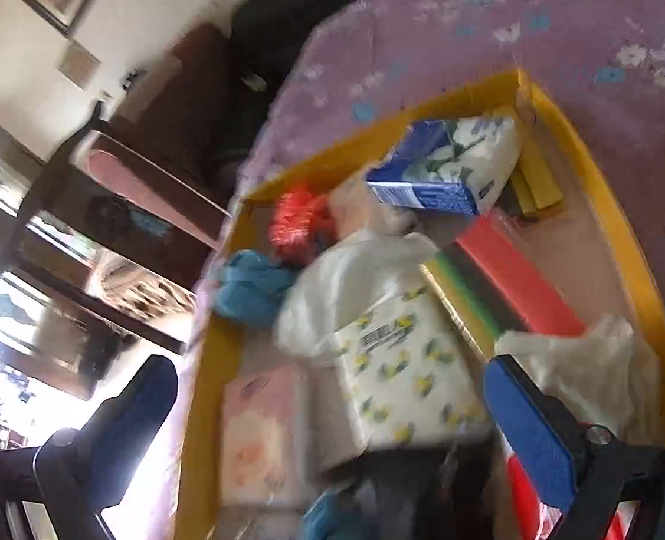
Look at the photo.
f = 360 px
**Question:** Depth-wise, pixel column 444, row 322 or pixel column 354, row 0: which comes first?
**Answer:** Pixel column 444, row 322

**Question:** Looking from the camera, how much further away is pixel column 274, row 252 than pixel column 258, row 476? I need it in metres.
**Answer:** 0.082 metres

**Question:** Can you measure pixel column 444, row 322 to pixel column 136, row 273? I need it in metres.
**Answer:** 1.721 metres

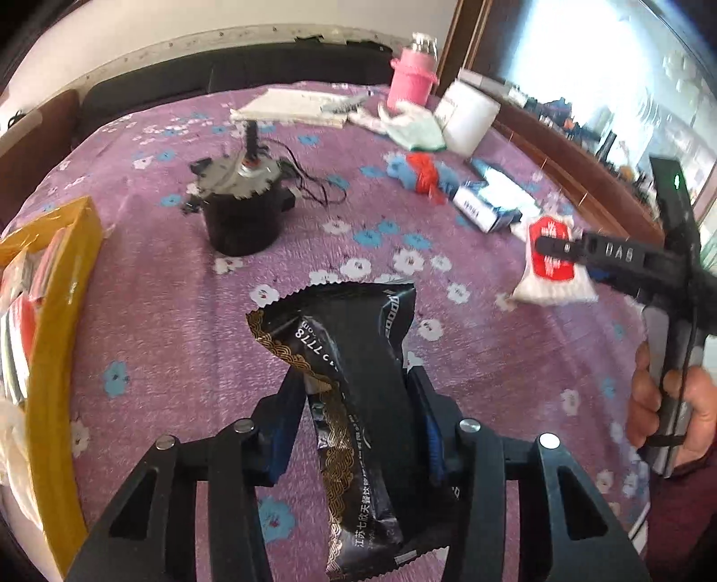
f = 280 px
**Question:** Depth-wise, pixel column 333, row 196 or pixel column 325, row 90: which comes first?
**Answer:** Pixel column 333, row 196

**Question:** Looking from the camera, how much further away is pixel column 350, row 101 than pixel column 556, row 310? I need it in metres.
**Answer:** 0.163 metres

**Question:** Can you measure pixel column 333, row 196 to pixel column 556, row 310? I need it in metres.
**Answer:** 0.231 metres

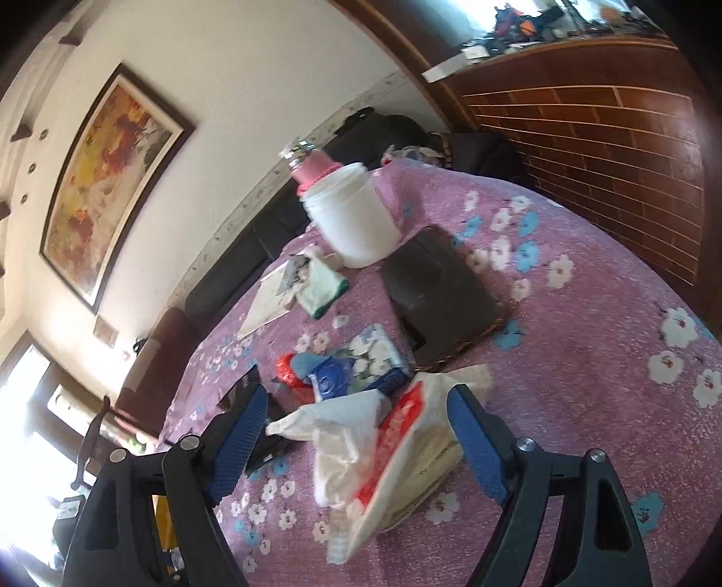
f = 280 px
**Question:** Depth-wise, pixel column 311, row 265 or pixel column 534, row 181: which comes first?
**Answer:** Pixel column 311, row 265

**Question:** Can you measure pixel column 534, row 181 to pixel column 511, row 406? I need it in metres.
**Answer:** 1.038 metres

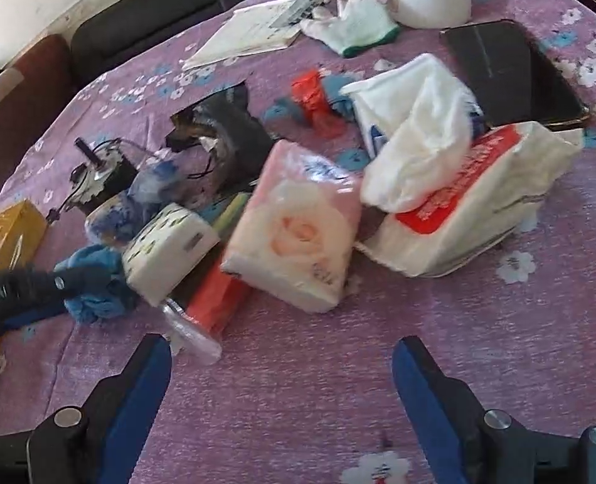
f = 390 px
**Question:** Depth-wise, pixel column 50, row 29 or pixel column 136, row 220: which comes first?
**Answer:** Pixel column 136, row 220

**Question:** Can you measure pixel column 136, row 220 to pixel column 209, row 219? I need it in metres.
**Answer:** 0.052 metres

